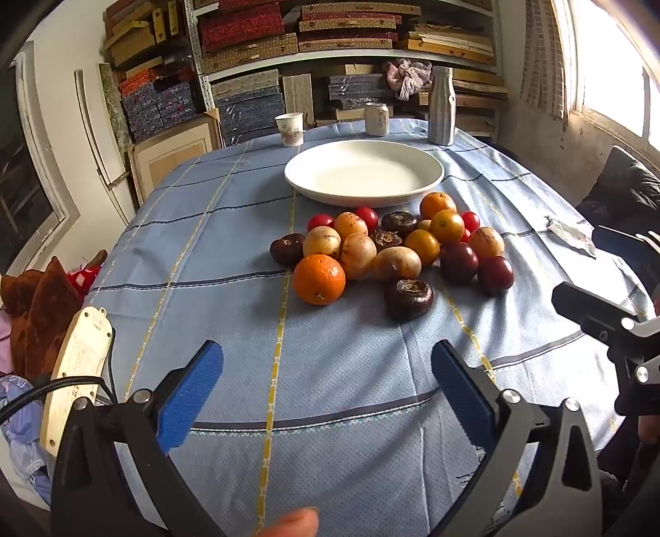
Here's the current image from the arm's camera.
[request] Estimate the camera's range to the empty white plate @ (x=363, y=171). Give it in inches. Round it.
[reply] 16 inches
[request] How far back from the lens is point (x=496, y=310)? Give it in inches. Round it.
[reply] 8 inches
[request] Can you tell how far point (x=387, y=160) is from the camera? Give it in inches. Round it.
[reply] 18 inches
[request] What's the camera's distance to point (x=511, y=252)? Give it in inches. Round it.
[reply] 10 inches
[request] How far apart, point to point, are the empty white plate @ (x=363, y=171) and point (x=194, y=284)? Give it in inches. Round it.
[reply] 13 inches
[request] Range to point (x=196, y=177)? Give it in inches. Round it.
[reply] 21 inches
